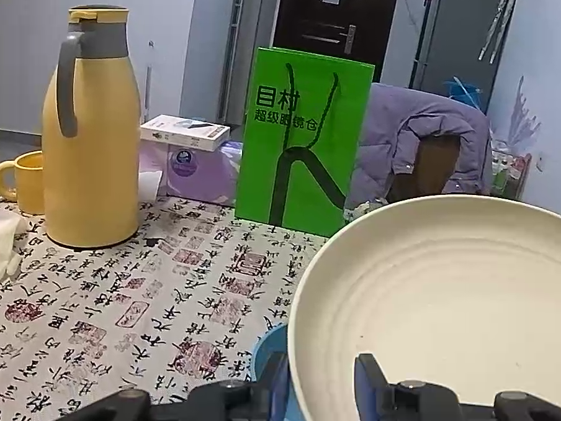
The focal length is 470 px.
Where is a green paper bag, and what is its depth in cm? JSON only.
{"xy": [307, 104], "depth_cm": 66.6}
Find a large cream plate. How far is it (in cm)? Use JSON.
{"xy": [480, 297], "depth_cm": 21.6}
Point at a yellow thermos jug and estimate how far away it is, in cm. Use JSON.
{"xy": [94, 98], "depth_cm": 49.8}
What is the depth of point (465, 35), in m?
2.87
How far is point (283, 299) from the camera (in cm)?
56.8
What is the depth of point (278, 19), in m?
4.58
